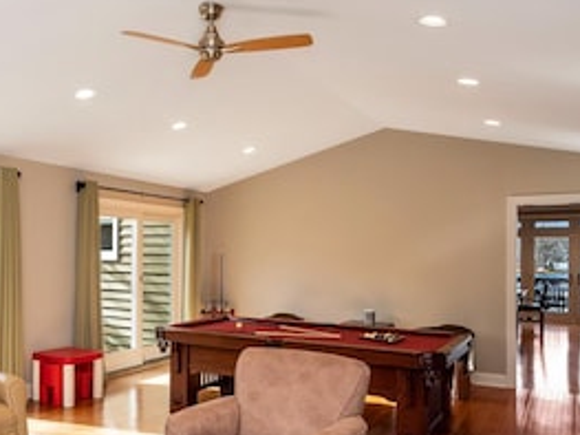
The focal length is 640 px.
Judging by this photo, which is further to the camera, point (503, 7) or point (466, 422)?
point (466, 422)

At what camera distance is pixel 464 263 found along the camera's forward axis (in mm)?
7416

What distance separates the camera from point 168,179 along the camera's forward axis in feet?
26.0

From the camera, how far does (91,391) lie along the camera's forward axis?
18.7ft

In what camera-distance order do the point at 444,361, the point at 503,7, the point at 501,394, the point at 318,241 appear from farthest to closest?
the point at 318,241 → the point at 501,394 → the point at 444,361 → the point at 503,7

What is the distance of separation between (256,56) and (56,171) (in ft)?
8.38

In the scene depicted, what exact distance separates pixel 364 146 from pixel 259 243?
179 cm

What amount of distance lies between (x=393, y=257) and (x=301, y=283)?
1184mm

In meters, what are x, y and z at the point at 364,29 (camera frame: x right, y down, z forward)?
(0.37, -1.01, 3.81)

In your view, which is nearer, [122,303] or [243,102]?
[243,102]

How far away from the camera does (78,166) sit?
21.0ft

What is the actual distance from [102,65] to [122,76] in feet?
0.92

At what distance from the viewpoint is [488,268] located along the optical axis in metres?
7.31

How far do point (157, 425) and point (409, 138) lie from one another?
4412 millimetres

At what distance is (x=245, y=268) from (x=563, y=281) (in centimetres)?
815

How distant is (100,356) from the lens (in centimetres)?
584

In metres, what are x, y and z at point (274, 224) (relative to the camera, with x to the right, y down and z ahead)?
(-0.25, 0.10, 8.42)

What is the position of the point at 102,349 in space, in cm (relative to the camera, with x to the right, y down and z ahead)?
(-200, 141, 653)

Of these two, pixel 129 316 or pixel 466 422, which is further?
pixel 129 316

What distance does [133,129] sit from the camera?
228 inches

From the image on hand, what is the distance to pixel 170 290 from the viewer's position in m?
8.11

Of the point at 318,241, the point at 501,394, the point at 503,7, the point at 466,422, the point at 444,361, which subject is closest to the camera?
the point at 503,7

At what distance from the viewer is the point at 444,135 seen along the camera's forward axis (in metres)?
7.55
